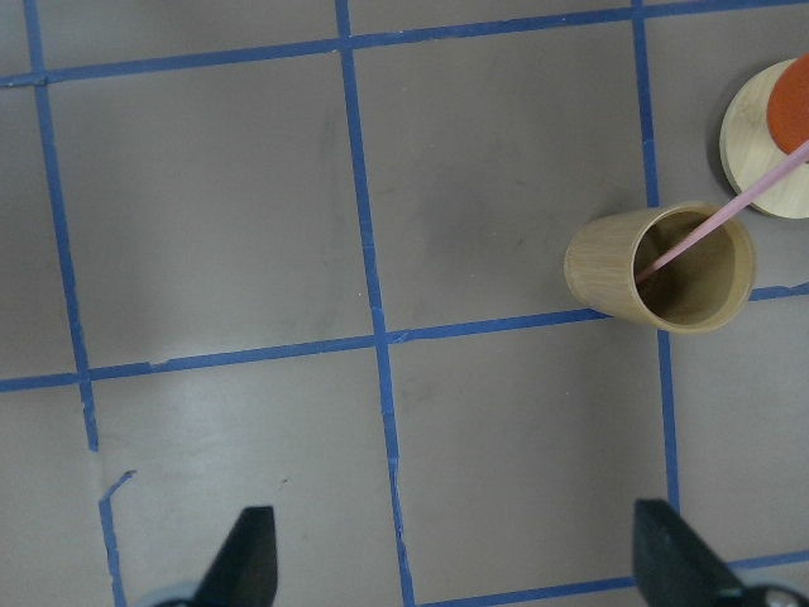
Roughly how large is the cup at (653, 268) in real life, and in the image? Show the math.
Physical span ~ 14.0 cm
Endpoints: (564, 268), (754, 268)
Span in pixels = 754 - 564 = 190 px
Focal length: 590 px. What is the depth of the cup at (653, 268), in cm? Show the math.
Depth = focal length * physical span / span in pixels = 590 * 14.0 / 190 = 43.5 cm
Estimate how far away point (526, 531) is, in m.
0.51
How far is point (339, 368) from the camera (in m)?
0.49
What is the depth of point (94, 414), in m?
0.48
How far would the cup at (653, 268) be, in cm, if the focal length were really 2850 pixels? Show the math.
Depth = focal length * physical span / span in pixels = 2850 * 14.0 / 190 = 210.0 cm
